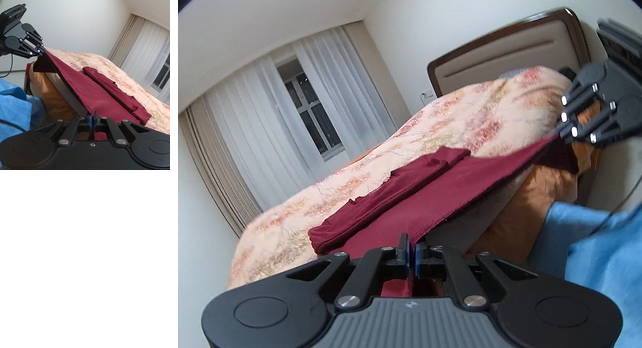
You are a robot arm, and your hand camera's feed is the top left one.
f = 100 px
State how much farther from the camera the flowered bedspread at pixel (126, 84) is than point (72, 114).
43 cm
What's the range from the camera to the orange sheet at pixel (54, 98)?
44 cm
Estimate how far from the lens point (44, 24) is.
121 cm
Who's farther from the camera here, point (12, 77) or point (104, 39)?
point (104, 39)
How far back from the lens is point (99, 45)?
244 cm
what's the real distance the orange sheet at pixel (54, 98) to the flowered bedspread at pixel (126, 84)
64 cm
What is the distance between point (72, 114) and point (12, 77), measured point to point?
144 cm
